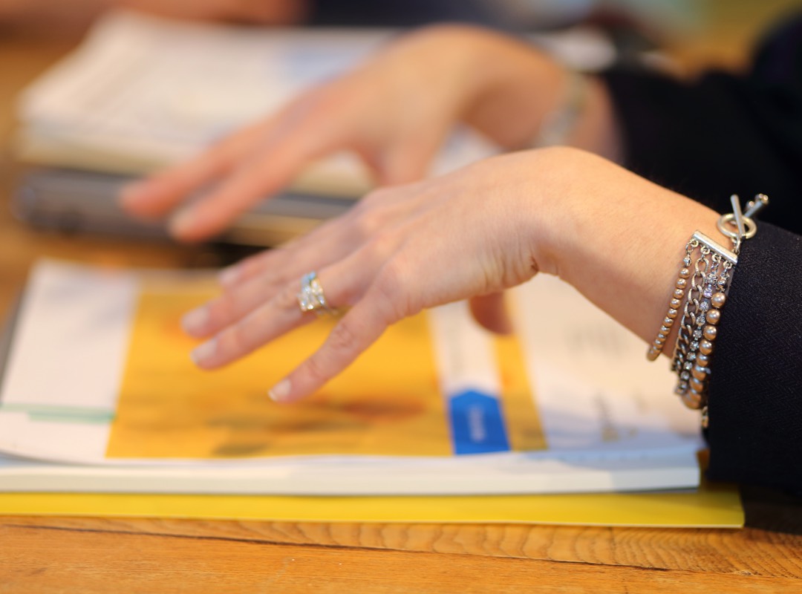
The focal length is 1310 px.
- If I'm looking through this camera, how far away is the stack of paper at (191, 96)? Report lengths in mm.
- roughly 599 millimetres
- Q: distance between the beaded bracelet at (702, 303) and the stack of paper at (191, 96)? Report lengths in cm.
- roughly 30.7 centimetres
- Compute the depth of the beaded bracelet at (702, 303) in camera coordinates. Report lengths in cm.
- roughly 37.0 centimetres
